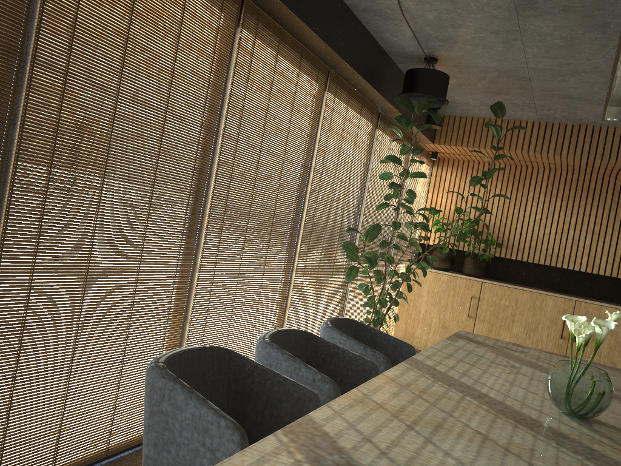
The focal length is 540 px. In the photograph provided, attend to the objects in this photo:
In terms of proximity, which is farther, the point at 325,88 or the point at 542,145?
the point at 542,145

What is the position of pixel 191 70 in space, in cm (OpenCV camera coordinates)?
(-73, -100, 332)

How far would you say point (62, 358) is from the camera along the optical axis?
2803mm

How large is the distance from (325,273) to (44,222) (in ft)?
11.3

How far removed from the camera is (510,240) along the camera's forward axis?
8.26 meters

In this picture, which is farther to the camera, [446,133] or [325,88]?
[446,133]

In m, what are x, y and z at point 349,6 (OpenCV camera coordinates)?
(0.33, -1.92, 4.55)

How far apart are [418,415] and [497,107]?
448 centimetres

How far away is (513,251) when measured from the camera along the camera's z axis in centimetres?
823

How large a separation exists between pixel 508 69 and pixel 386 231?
2.64 meters

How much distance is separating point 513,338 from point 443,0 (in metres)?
5.09

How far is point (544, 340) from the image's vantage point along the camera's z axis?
7411 mm

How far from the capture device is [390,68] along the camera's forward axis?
18.7 ft

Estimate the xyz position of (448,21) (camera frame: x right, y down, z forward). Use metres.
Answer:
(1.16, -1.77, 4.51)

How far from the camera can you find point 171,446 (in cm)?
216

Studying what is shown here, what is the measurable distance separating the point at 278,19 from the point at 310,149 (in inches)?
49.6

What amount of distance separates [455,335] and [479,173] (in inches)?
185

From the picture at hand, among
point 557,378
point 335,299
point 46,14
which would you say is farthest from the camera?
point 335,299

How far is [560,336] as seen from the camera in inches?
289

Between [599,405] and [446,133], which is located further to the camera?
[446,133]

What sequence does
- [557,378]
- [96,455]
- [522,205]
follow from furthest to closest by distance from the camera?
1. [522,205]
2. [96,455]
3. [557,378]

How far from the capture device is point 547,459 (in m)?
1.95

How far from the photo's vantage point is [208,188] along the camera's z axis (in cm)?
366
